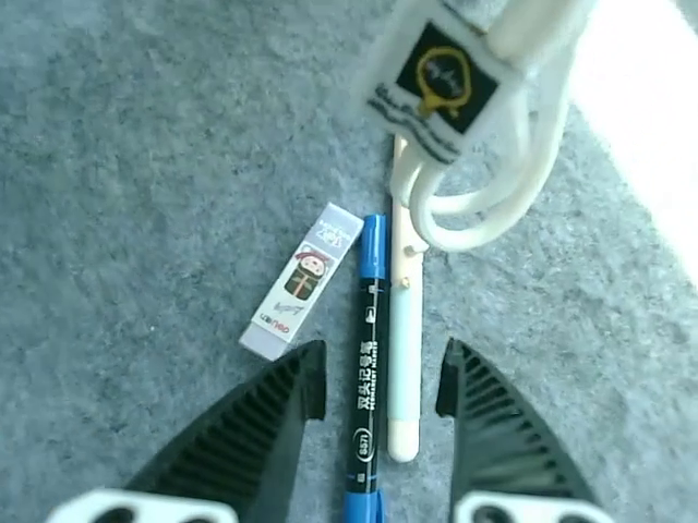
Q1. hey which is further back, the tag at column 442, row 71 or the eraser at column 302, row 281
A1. The eraser

